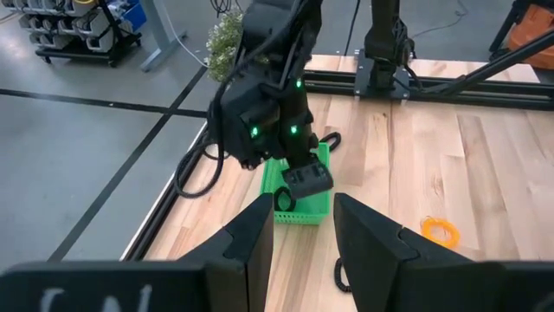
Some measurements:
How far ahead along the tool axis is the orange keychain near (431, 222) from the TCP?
~30.3 cm
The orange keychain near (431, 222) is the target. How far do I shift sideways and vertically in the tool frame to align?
right 24.1 cm, down 20.2 cm
